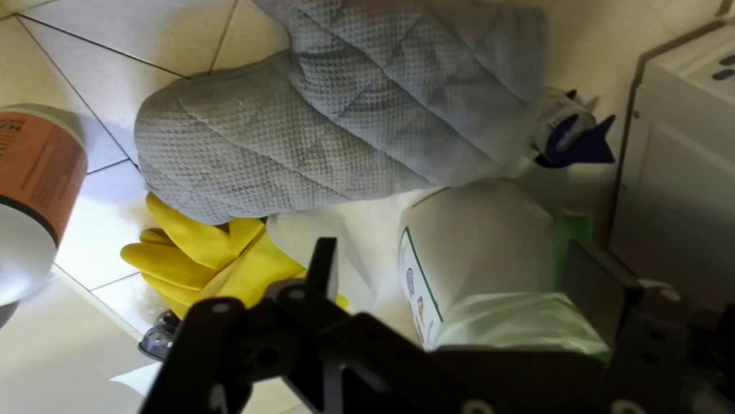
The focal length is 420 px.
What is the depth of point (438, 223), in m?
0.402
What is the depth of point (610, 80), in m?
0.420
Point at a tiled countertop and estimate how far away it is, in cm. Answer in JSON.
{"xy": [155, 40], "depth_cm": 27.5}
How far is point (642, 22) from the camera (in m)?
0.387
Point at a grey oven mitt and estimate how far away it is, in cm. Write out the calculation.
Location: (321, 132)
Endpoints: (135, 127), (542, 65)
Apparent size = √((542 - 135)² + (127 - 65)²) = 412 px
True size ≈ 30.8 cm
Distance from the camera = focal length · true size / apparent size = 420 · 30.8 / 412 = 31.4 cm
